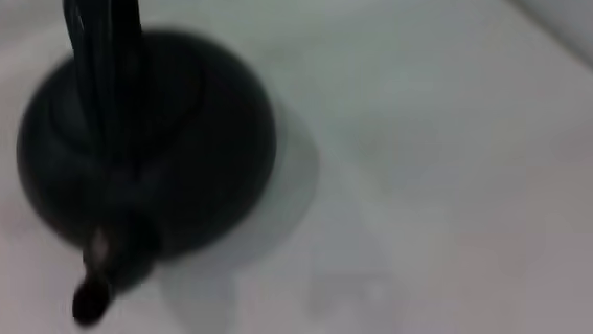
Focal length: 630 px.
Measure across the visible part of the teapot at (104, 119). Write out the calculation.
Actual span ≈ 11.6 cm
Edge pixels: (20, 176), (217, 44)
Span in the image = √((217 − 20)² + (176 − 44)²) = 237 px
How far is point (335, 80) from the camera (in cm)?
39.1
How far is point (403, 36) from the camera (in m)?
0.41
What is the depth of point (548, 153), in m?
0.34
